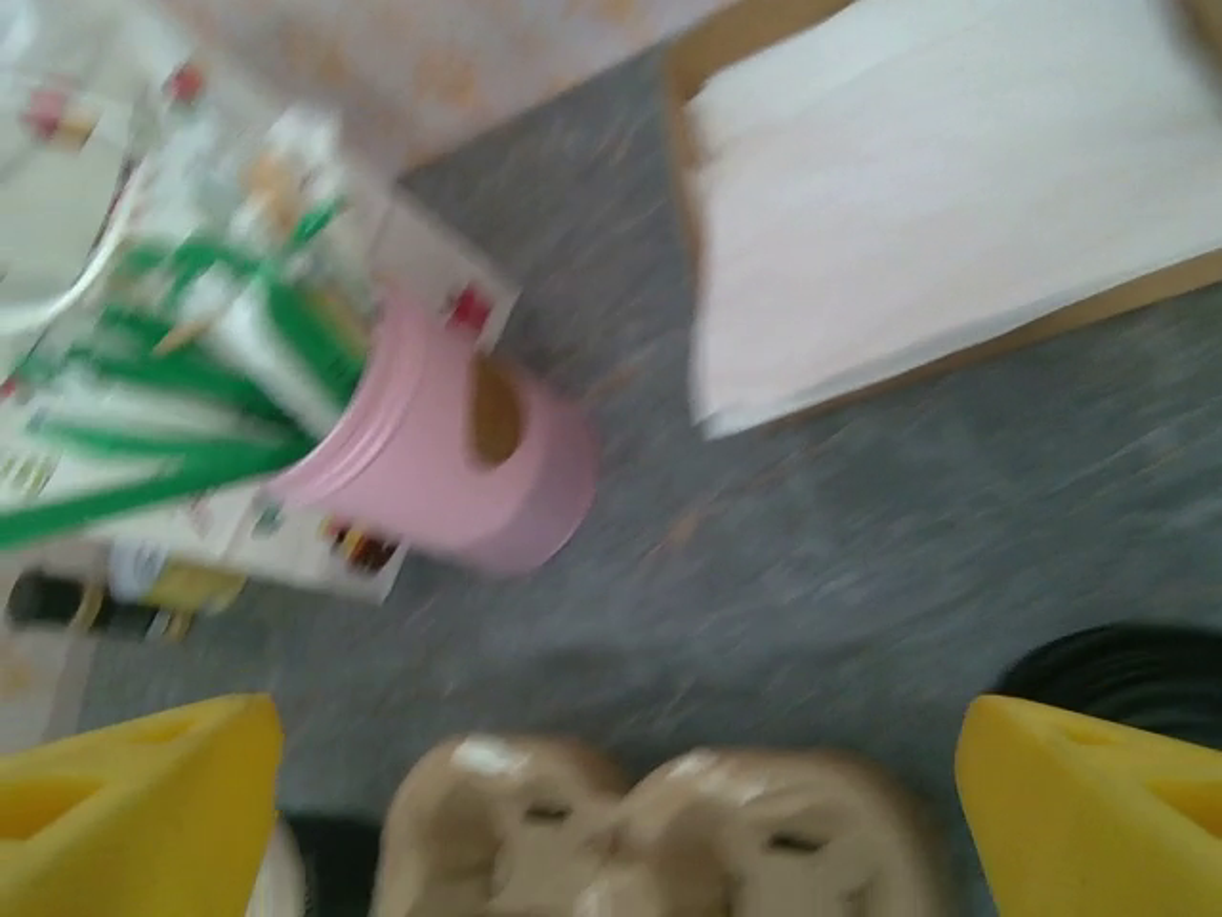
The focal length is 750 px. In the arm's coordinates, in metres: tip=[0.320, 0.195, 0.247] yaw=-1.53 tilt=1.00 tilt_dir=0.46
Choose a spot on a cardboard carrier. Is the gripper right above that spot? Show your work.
Cardboard carrier: at (715, 42)
Going straight down, the gripper lands at: (959, 769)
Error right in the picture ≈ -0.048 m
Error up in the picture ≈ 0.360 m
Picture right, in the arm's axes = (cos(yaw), sin(yaw)) = (cos(-1.53), sin(-1.53)) = (0.041, -0.999)
Picture up, in the arm's axes = (-sin(yaw), cos(yaw)) = (0.999, 0.041)
Move = error right * picture right + error up * picture up = -0.048 * (0.041, -0.999) + 0.360 * (0.999, 0.041) = (0.358, 0.063) m
Target = tip + move = (0.320, 0.195) + (0.358, 0.063) = (0.678, 0.258) m
Length of the move = sqrt(0.358^2 + 0.063^2) = 0.364 m
Lined up (within 0.02 m)? 0.364 >= 0.02, so no
